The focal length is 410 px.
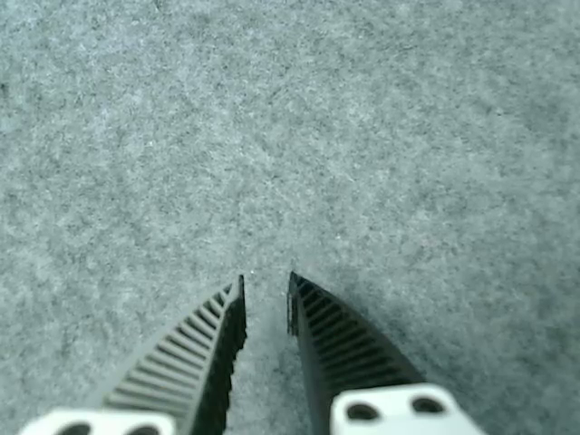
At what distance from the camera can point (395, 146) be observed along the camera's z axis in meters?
0.178

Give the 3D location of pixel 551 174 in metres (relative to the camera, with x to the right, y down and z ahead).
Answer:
(0.112, -0.016, 0.171)

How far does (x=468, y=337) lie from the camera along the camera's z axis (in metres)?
0.159

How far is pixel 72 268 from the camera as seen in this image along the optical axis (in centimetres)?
17.6

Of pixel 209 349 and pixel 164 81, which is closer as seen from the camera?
pixel 209 349

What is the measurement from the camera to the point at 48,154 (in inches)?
7.46

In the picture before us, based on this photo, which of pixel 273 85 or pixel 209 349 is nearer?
pixel 209 349

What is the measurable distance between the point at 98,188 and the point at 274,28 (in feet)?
0.361

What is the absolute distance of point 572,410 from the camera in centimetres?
15.1

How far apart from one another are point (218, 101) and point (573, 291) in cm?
16.7

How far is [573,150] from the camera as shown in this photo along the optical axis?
0.173m

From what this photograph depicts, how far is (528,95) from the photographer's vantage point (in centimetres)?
17.9

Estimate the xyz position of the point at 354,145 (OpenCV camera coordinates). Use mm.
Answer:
(32, -29, 180)

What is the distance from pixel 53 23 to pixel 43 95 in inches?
1.58

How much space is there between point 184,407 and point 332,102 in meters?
0.143

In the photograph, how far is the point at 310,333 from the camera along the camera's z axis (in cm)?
10.1

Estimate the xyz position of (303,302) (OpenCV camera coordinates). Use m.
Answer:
(0.006, 0.025, 0.115)

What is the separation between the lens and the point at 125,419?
7.1cm

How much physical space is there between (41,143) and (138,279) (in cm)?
8.1

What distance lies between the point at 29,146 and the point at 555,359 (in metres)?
0.239
